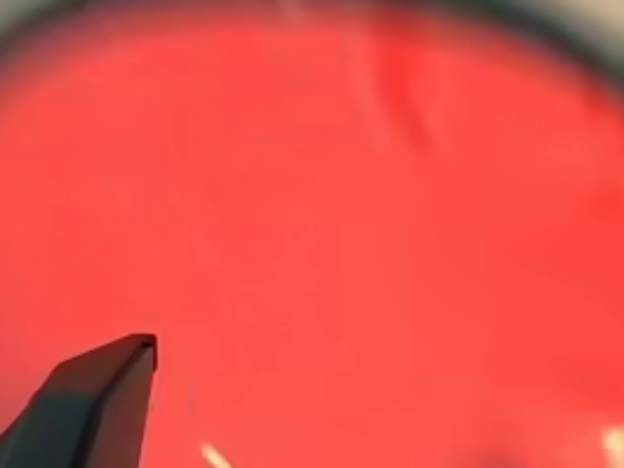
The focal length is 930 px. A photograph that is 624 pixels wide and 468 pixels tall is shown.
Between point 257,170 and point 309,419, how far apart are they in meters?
0.062

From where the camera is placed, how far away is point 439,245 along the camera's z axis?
8.70 inches

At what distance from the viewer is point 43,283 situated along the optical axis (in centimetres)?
20.6

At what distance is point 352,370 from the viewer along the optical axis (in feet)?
0.677

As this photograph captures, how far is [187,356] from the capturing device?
20.4 centimetres

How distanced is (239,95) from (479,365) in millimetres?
88

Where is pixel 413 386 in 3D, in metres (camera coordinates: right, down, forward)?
(0.023, 0.034, 0.206)

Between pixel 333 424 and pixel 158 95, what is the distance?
91 mm

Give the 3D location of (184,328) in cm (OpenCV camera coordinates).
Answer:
(-2.8, 2.1, 20.6)

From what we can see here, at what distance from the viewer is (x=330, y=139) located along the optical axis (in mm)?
230

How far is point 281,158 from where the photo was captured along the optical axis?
0.227 m

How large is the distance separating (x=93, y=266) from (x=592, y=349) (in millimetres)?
115

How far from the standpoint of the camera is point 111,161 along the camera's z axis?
0.729 ft

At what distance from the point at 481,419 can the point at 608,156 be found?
77 mm

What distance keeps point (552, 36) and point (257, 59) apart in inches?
3.03

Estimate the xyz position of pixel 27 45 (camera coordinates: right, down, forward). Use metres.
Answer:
(-0.069, -0.045, 0.233)

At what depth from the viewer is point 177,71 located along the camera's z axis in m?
0.235

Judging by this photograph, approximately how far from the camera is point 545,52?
0.803ft
